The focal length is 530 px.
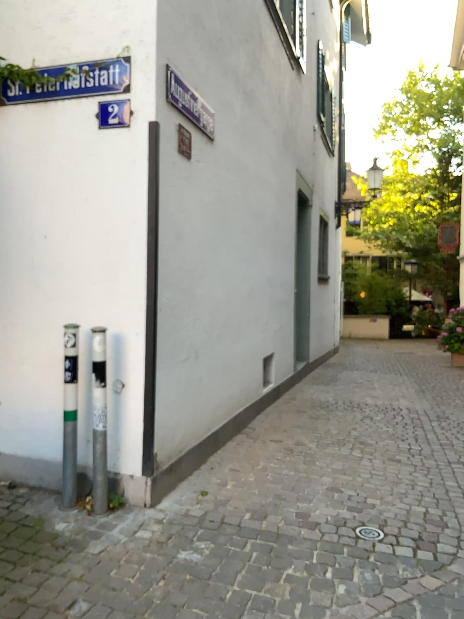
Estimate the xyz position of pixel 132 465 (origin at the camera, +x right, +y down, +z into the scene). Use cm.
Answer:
(-56, 88, 301)

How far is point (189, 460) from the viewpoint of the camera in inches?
144

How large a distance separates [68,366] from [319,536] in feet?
5.54

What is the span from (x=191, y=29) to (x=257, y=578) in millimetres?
3318

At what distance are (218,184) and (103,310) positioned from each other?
159cm

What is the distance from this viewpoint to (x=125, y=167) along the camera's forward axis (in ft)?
9.93

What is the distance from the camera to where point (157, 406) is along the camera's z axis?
3117 mm

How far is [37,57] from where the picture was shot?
318cm

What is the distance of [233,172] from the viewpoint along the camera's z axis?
4.55 meters

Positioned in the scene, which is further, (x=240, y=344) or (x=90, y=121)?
(x=240, y=344)

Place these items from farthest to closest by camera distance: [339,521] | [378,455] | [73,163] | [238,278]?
[238,278] → [378,455] → [73,163] → [339,521]

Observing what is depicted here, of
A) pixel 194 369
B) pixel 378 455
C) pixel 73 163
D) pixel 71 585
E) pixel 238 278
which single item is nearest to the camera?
pixel 71 585

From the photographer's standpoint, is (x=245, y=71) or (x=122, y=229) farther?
(x=245, y=71)

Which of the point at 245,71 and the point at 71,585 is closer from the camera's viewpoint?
the point at 71,585

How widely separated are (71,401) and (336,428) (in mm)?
2717

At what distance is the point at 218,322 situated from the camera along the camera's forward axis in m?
4.24

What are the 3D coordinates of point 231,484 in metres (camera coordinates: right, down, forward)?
(-0.01, 1.11, 3.38)

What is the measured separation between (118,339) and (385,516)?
1.83 m

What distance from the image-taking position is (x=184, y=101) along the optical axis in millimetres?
3414

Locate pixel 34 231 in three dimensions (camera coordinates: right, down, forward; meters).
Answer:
(-1.21, -0.48, 3.23)

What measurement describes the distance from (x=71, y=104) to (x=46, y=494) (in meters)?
2.29

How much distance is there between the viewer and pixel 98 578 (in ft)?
7.51

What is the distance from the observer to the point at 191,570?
7.78ft
